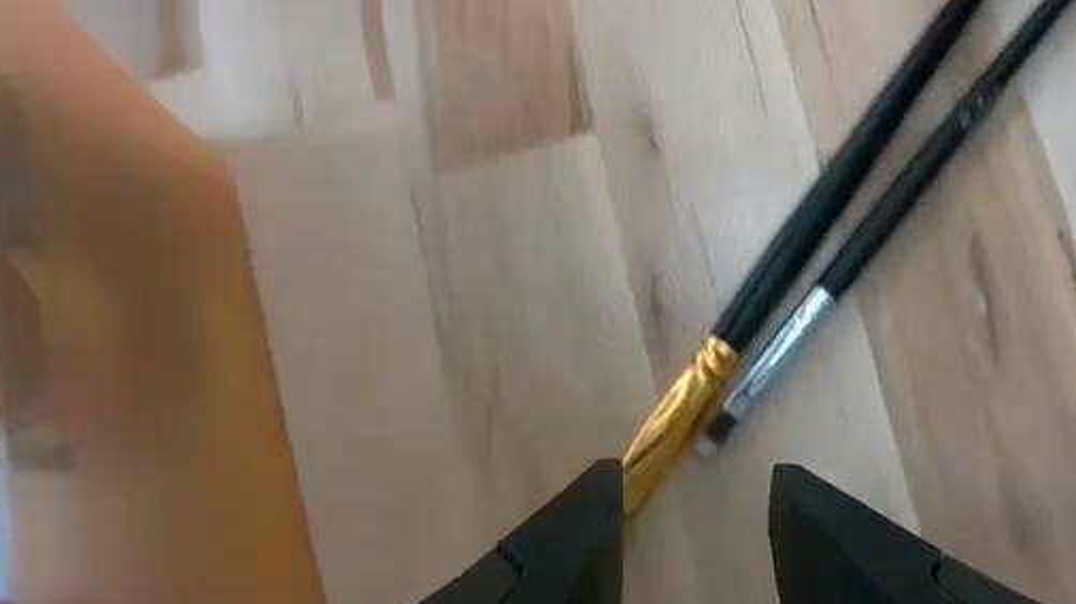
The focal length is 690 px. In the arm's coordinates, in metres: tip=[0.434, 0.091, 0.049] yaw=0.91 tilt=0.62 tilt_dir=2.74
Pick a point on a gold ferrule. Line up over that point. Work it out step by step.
Gold ferrule: at (677, 422)
Spot straight below the gripper: (714, 519)
Offset right in the image ≈ -0.006 m
Offset up in the image ≈ 0.019 m
Image right, in the arm's axes = (cos(yaw), sin(yaw)) = (cos(0.91), sin(0.91)) = (0.614, 0.790)
Image up, in the arm's axes = (-sin(yaw), cos(yaw)) = (-0.790, 0.614)
Move = offset right × image right + offset up × image up = -0.006 × (0.614, 0.790) + 0.019 × (-0.790, 0.614) = (-0.019, 0.007) m
Target = tip + move = (0.434, 0.091) + (-0.019, 0.007) = (0.415, 0.098) m
Length of the move = √((-0.019)² + 0.007²) = 0.02025 m
Lined up already (within 0.02 m)? 0.02025 ≥ 0.02, so no
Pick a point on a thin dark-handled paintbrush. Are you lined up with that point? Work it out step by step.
Thin dark-handled paintbrush: at (879, 224)
Spot straight below the gripper: (714, 519)
Offset right in the image ≈ 0.035 m
Offset up in the image ≈ 0.058 m
Image right, in the arm's axes = (cos(yaw), sin(yaw)) = (cos(0.91), sin(0.91)) = (0.614, 0.790)
Image up, in the arm's axes = (-sin(yaw), cos(yaw)) = (-0.790, 0.614)
Move = offset right × image right + offset up × image up = 0.035 × (0.614, 0.790) + 0.058 × (-0.790, 0.614) = (-0.024, 0.063) m
Target = tip + move = (0.434, 0.091) + (-0.024, 0.063) = (0.410, 0.154) m
Length of the move = √((-0.024)² + 0.063²) = 0.067 m
Lined up (within 0.02 m)? 0.067 ≥ 0.02, so no
